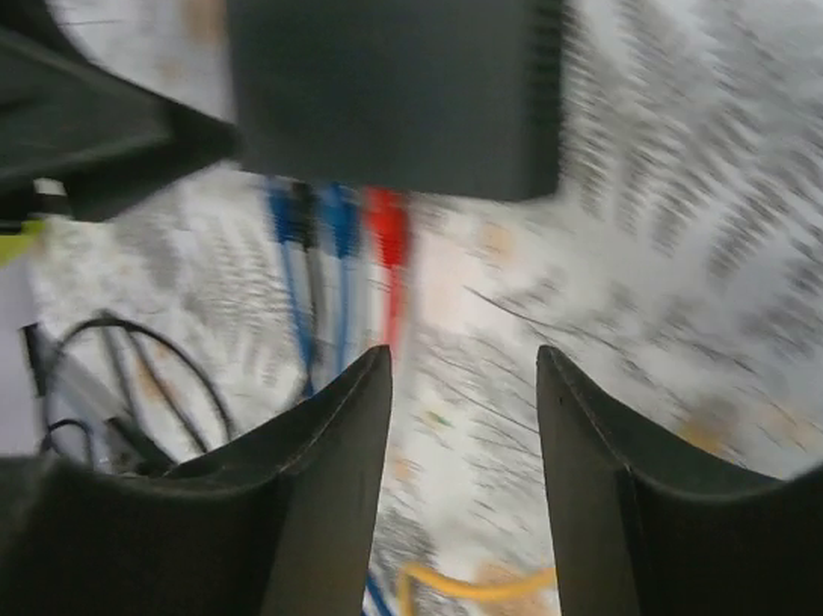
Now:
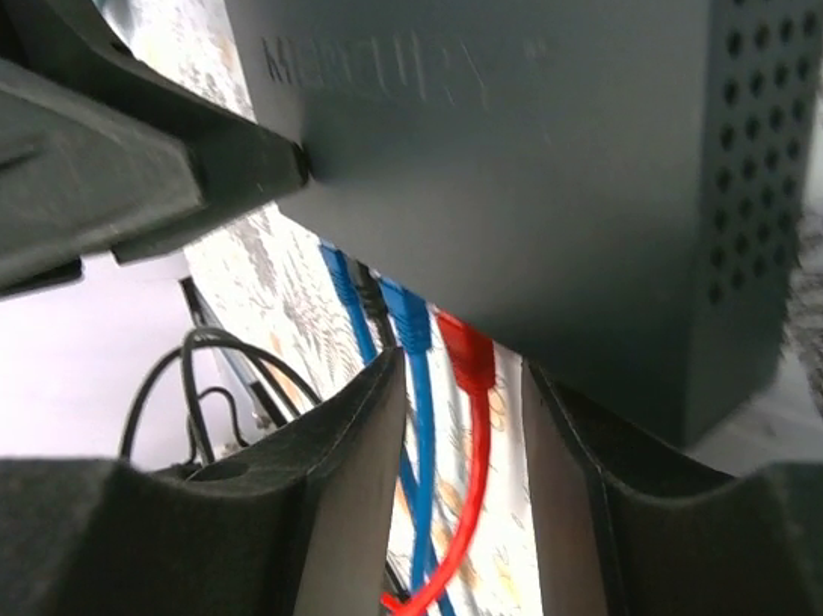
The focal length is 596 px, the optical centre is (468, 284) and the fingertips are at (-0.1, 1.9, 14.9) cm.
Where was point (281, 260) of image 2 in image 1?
[190, 251]
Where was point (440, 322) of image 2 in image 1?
[369, 218]
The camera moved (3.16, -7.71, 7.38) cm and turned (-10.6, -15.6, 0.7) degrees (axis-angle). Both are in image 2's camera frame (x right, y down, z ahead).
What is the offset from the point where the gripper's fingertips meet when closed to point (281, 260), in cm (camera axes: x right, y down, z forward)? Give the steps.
Match in image 1: (190, 251)
Lens distortion: small
Corrected for the turn = (190, 251) rotated by (10.6, 15.6, -0.7) degrees = (364, 147)
Shift in y = 147 - 260 = -113 px
Pixels from centre = 147 - 284 = -137 px
Depth = (focal length × move down - pixels from centre × move ahead) / shift = (596 × (-7.71) - (-137) × 7.38) / (-113) = (-4595.16 - (-1011.06)) / (-113) = -3584.1 / (-113) = 31.7 cm
Right of the camera = (x - centre x) × depth / focal length = (281 - 468) × 31.7 / 596 = -9.9 cm
Down from the camera = (y - centre y) × depth / focal length = (260 - 284) × 31.7 / 596 = -1.3 cm
From the fingertips = (right, down, depth) - fingertips = (-9.9, -1.3, 31.7) - (-0.1, 1.9, 14.9) = (-9.8, -3.2, 16.8) cm
Would closing now pinch that exact spot? no
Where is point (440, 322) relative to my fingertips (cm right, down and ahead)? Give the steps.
Match in image 1: (369, 218)
Lens distortion: small
Corrected for the turn = (369, 218) rotated by (10.6, 15.6, -0.7) degrees = (531, 103)
Shift in y = 103 - 322 = -219 px
Pixels from centre = 103 - 284 = -181 px
Depth = (focal length × move down - pixels from centre × move ahead) / shift = (596 × (-7.71) - (-181) × 7.38) / (-219) = (-4595.16 - (-1335.78)) / (-219) = -3259.38 / (-219) = 14.9 cm
Right of the camera = (x - centre x) × depth / focal length = (440 - 468) × 14.9 / 596 = -0.7 cm
Down from the camera = (y - centre y) × depth / focal length = (322 - 284) × 14.9 / 596 = 1.0 cm
From the fingertips = (right, down, depth) - fingertips = (-0.7, 1.0, 14.9) - (-0.1, 1.9, 14.9) = (-0.6, -0.9, 0.0) cm
Would closing now pinch that exact spot? maybe
